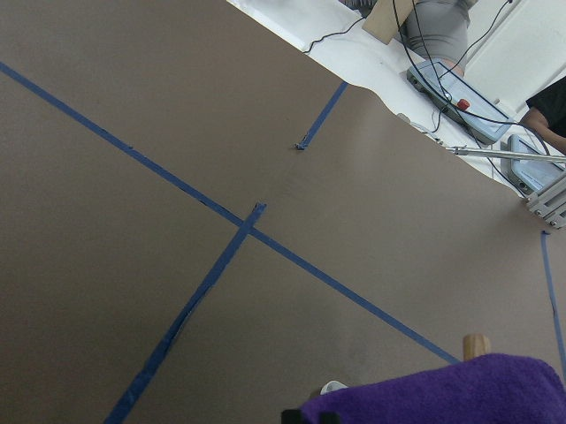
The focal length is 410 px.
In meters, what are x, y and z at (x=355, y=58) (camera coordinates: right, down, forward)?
(0.179, -0.391, 1.031)

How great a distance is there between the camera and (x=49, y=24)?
45.6 centimetres

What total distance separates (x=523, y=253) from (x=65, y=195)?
59.3 centimetres

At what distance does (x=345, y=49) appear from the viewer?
1.042 m

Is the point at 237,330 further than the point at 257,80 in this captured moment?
No

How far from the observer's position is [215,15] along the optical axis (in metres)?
0.632

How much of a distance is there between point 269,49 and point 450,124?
593 millimetres

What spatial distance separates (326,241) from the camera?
1.432 feet

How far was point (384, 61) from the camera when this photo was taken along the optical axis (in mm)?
1109

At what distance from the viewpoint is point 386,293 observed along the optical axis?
427 mm

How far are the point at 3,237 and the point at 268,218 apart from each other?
0.224 metres

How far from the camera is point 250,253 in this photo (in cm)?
38.3

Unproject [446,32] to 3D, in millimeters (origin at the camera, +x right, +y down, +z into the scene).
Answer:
(514, -576, 1296)

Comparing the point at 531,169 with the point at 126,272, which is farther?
the point at 531,169

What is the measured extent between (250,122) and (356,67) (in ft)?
1.960

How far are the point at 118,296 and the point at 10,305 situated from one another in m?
0.068

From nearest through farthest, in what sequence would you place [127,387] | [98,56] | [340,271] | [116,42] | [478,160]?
[127,387]
[340,271]
[98,56]
[116,42]
[478,160]

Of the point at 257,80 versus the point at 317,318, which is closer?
the point at 317,318

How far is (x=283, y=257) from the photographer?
1.302 feet

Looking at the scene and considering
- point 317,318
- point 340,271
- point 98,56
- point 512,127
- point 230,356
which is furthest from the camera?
point 512,127

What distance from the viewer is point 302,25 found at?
1.016 meters

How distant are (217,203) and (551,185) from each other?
1.837ft

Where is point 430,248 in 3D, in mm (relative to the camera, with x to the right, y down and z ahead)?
(181, 42, 508)
